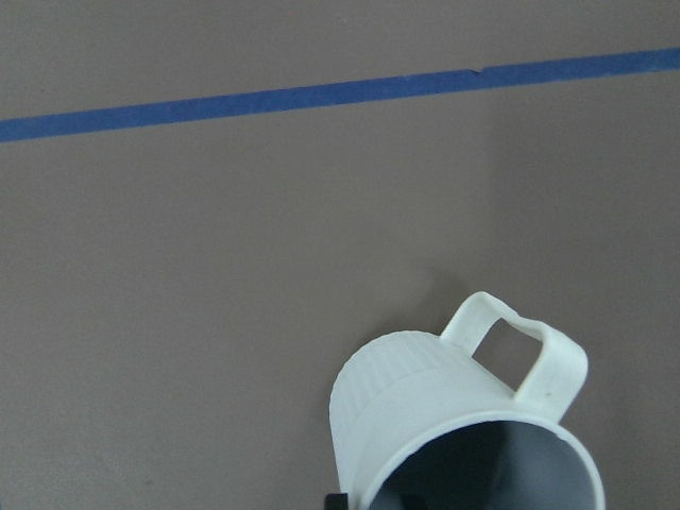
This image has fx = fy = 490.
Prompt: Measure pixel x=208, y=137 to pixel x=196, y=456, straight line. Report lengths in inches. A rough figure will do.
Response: Best guess: 6 inches.

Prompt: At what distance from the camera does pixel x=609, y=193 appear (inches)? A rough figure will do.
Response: The depth is 9 inches.

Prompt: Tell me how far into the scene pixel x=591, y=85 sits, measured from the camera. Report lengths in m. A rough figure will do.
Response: 0.23 metres, roughly.

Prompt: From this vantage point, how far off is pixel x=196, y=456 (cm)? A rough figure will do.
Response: Somewhere near 25 centimetres.

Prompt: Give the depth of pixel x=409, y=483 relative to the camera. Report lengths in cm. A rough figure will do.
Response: Somewhere near 22 centimetres.

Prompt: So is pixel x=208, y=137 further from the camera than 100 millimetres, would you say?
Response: Yes

